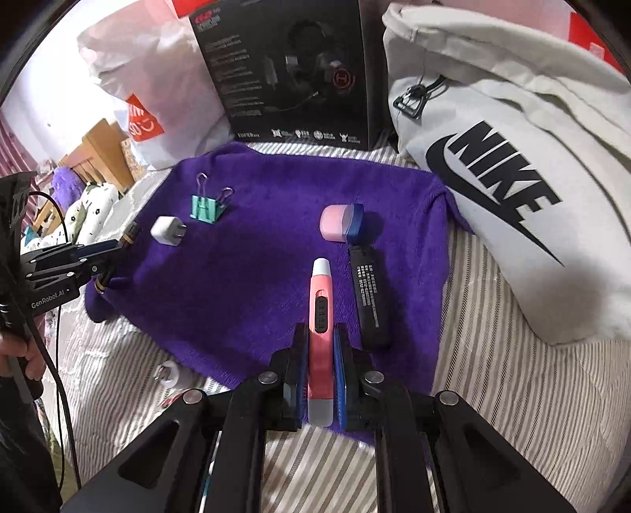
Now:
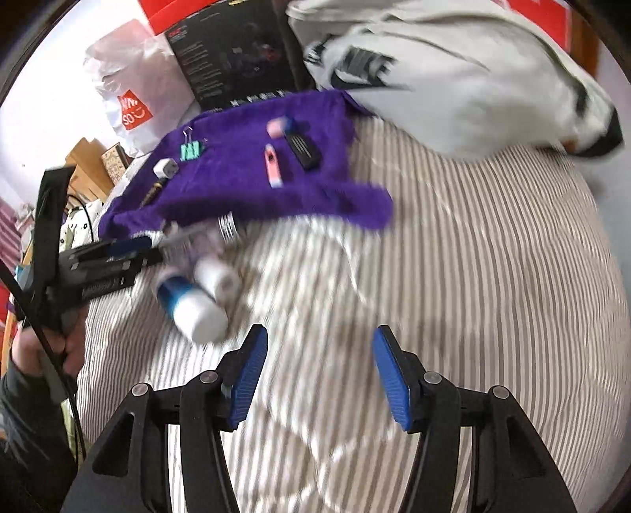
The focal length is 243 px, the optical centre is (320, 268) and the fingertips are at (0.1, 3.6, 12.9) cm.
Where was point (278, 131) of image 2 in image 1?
[337, 235]
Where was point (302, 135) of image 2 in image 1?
[372, 252]
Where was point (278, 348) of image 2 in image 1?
out of view
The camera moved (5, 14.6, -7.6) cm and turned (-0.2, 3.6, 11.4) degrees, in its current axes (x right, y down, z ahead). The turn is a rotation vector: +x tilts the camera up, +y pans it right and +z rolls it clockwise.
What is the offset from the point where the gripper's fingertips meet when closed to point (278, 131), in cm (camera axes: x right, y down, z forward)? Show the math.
In image 1: (337, 235)
Lens distortion: too large to triangulate
Depth by eye: about 27.3 cm
Right of the camera: about -5.4 cm
Down from the camera: about -17.5 cm
Offset = (right, down, depth) - fingertips = (-5.4, -17.5, 27.3) - (0.1, 3.6, 12.9) = (-5.5, -21.1, 14.4) cm
Would closing now pinch that exact spot? no
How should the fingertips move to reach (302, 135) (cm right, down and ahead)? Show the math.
In image 1: (372, 252)
Lens distortion: too large to triangulate
Depth by eye: about 26.1 cm
Right of the camera: about -2.2 cm
Down from the camera: about -16.1 cm
Offset = (right, down, depth) - fingertips = (-2.2, -16.1, 26.1) - (0.1, 3.6, 12.9) = (-2.3, -19.7, 13.2) cm
Would closing now pinch that exact spot? no
